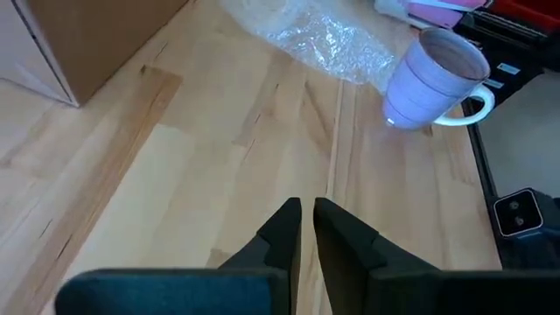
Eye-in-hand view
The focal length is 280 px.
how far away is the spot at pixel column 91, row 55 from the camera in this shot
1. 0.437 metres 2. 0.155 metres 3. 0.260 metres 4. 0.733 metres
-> 3
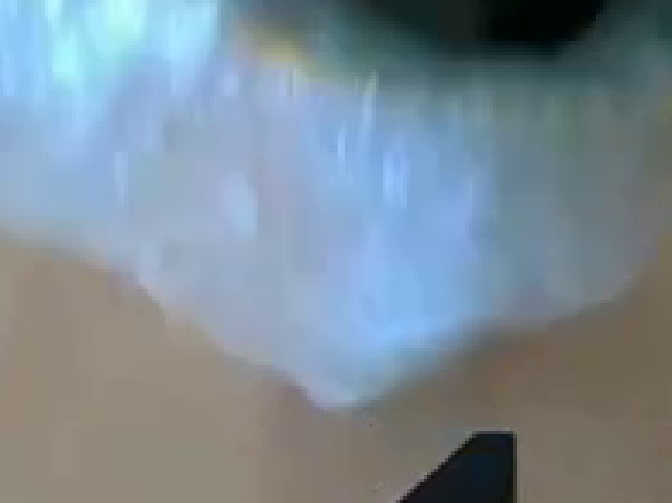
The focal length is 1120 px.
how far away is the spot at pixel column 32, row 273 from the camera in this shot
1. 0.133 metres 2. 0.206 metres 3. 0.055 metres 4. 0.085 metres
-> 2
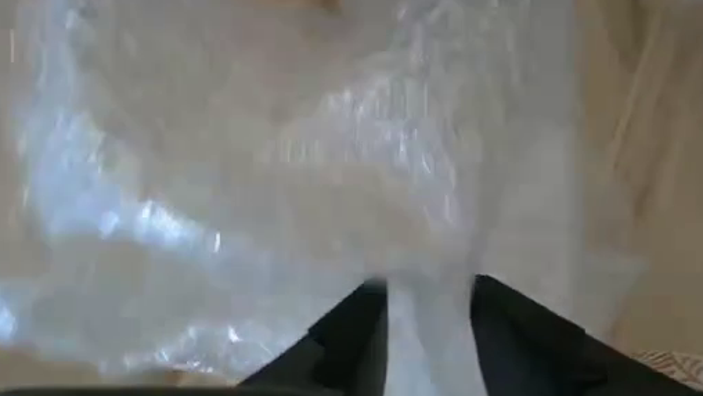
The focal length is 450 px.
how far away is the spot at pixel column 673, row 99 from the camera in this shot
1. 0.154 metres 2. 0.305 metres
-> 2
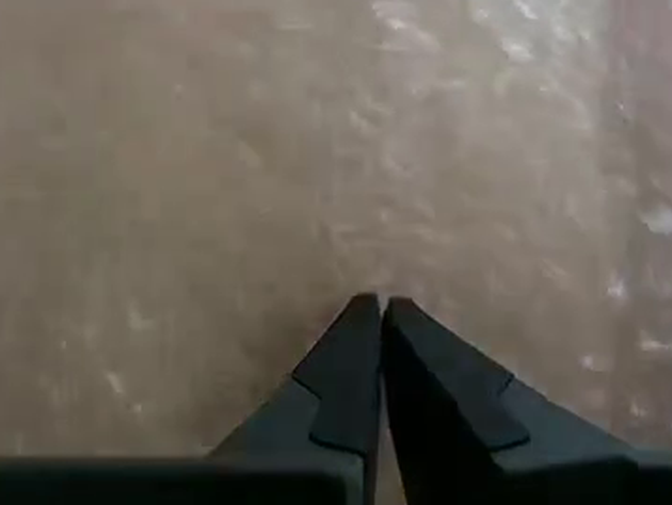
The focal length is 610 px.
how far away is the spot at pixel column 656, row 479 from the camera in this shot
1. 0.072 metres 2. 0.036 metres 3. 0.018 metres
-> 2
